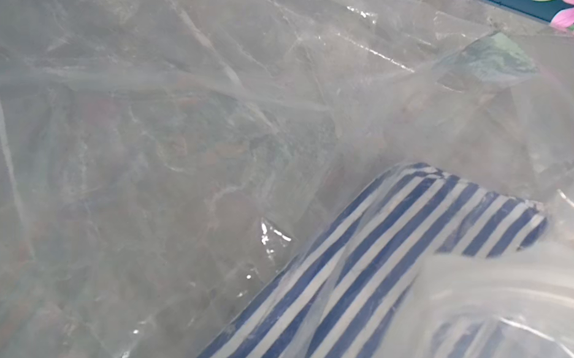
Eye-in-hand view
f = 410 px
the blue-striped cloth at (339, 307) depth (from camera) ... 0.186 m.
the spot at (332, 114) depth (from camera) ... 0.262 m.
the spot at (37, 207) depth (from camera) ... 0.223 m.
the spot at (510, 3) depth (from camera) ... 0.357 m.
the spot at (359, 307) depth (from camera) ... 0.185 m.
